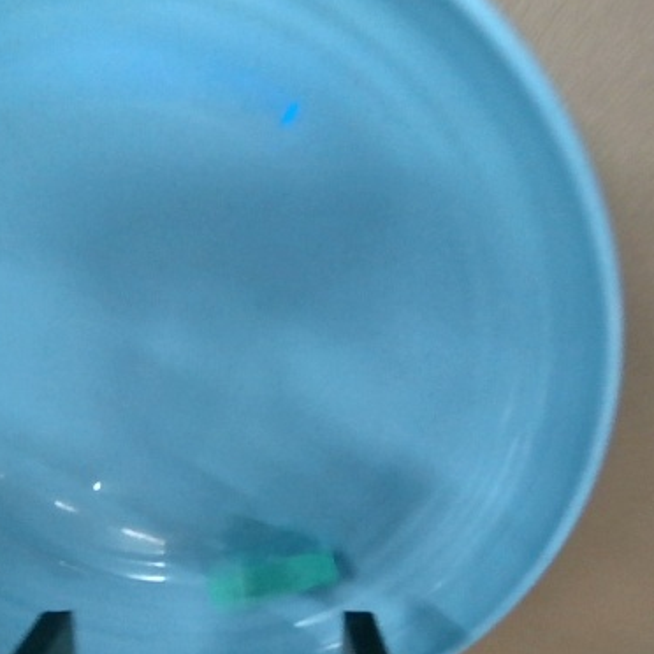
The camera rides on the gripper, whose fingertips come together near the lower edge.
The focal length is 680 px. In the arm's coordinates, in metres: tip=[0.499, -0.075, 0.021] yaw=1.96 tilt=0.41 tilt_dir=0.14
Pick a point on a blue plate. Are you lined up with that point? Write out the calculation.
Blue plate: pixel (526, 218)
Where the gripper would land: (218, 584)
Error right in the image ≈ 0.063 m
Error up in the image ≈ 0.098 m
Image right, in the arm's axes = (cos(yaw), sin(yaw)) = (cos(1.96), sin(1.96)) = (-0.379, 0.925)
Image up, in the arm's axes = (-sin(yaw), cos(yaw)) = (-0.925, -0.379)
Move = error right × image right + error up × image up = 0.063 × (-0.379, 0.925) + 0.098 × (-0.925, -0.379) = (-0.115, 0.021) m
Goal = tip + move = (0.499, -0.075) + (-0.115, 0.021) = (0.384, -0.054) m
Distance to move = √((-0.115)² + 0.021²) = 0.117 m
Lined up (within 0.02 m)? 0.117 ≥ 0.02, so no
